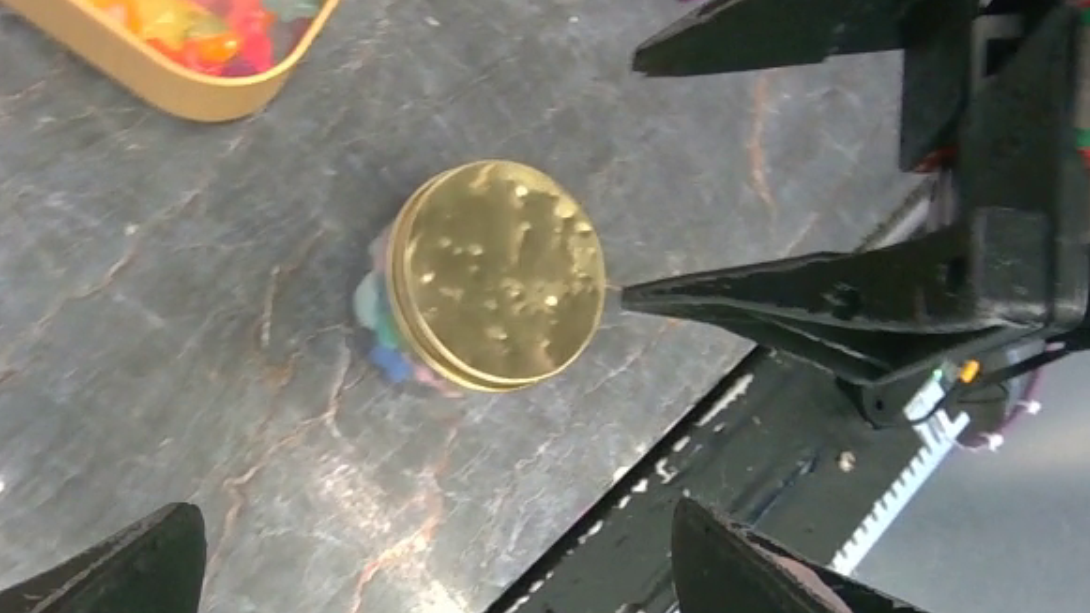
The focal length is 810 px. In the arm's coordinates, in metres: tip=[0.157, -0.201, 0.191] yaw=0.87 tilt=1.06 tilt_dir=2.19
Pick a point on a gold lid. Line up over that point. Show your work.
Gold lid: pixel (494, 276)
Going straight down, the gripper lands at: (249, 516)
Gap right in the picture: about 0.074 m
Gap up in the picture: about 0.085 m
Picture right, in the arm's axes = (cos(yaw), sin(yaw)) = (cos(0.87), sin(0.87)) = (0.645, 0.764)
Picture up, in the arm's axes = (-sin(yaw), cos(yaw)) = (-0.764, 0.645)
Move = gap right * picture right + gap up * picture up = 0.074 * (0.645, 0.764) + 0.085 * (-0.764, 0.645) = (-0.017, 0.111) m
Goal = tip + move = (0.157, -0.201) + (-0.017, 0.111) = (0.140, -0.090) m
Distance to move = sqrt((-0.017)^2 + 0.111^2) = 0.112 m
Lined up before the move (within 0.02 m)? 0.112 >= 0.02, so no
